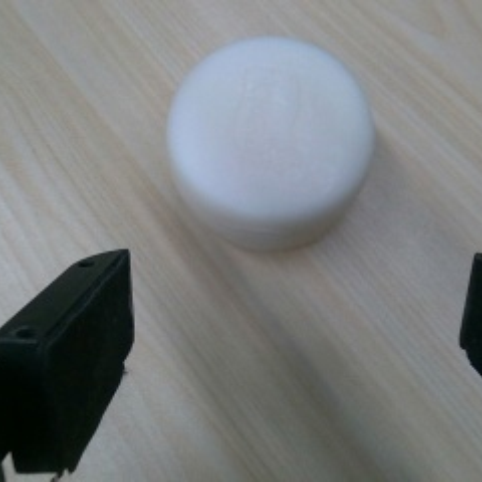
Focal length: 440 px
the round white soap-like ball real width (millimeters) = 64
